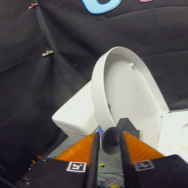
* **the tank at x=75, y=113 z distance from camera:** 25.8cm.
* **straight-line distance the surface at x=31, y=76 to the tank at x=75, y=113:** 86.9cm.
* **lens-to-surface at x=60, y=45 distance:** 90.1cm.
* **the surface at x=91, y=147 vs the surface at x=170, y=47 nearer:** The surface at x=91, y=147.
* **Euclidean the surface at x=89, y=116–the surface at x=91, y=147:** 13.2cm.
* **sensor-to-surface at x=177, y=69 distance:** 64.0cm.
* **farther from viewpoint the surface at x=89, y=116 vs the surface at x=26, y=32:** The surface at x=26, y=32.
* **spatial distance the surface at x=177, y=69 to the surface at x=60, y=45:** 103.1cm.
